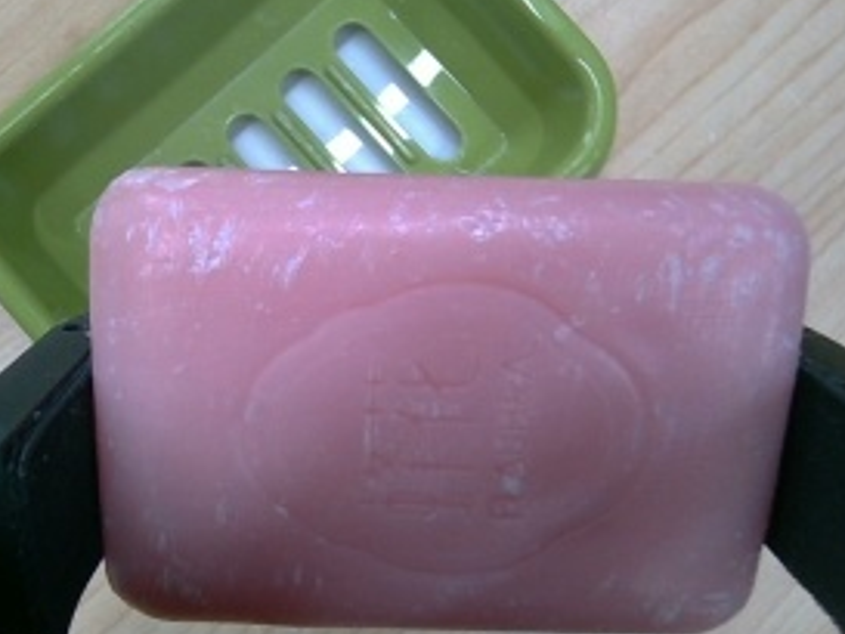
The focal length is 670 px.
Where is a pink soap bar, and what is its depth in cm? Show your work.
Position in the image: (444, 372)
Opposite edges: (96, 393), (783, 411)
Apparent span = sqrt((783 - 96)^2 + (411 - 393)^2) = 687 px
True span ≈ 7.5 cm
Distance = focal length * true span / apparent span = 670 * 7.5 / 687 = 7.3 cm
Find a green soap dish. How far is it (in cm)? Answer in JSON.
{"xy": [410, 66], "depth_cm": 16.1}
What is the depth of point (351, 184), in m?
0.069
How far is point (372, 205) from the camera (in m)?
0.067
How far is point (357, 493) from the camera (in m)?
0.072
